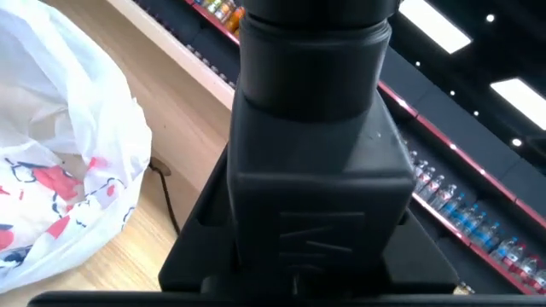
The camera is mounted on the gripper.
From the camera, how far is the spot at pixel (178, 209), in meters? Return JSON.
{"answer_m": 0.413}

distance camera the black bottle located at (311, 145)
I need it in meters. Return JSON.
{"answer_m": 0.060}

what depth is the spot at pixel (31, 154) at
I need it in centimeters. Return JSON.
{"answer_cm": 29.3}

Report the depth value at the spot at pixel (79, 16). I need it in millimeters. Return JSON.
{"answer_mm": 521}

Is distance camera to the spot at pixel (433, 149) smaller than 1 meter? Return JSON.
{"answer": false}

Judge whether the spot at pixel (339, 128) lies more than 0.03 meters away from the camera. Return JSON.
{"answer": true}

